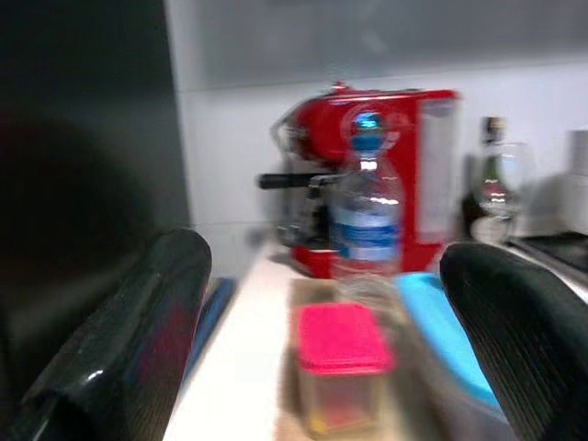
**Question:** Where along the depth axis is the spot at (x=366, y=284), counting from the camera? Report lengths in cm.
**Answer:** That's 34.7 cm.

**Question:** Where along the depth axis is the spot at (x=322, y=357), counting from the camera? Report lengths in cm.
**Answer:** Close to 23.4 cm.

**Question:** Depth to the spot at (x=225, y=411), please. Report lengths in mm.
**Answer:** It's 269 mm away.

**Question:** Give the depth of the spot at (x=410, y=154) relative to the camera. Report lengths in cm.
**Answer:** Its depth is about 51.2 cm.

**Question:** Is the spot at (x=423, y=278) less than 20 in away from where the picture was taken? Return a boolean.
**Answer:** true

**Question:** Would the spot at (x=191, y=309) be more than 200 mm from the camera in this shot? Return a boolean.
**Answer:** false

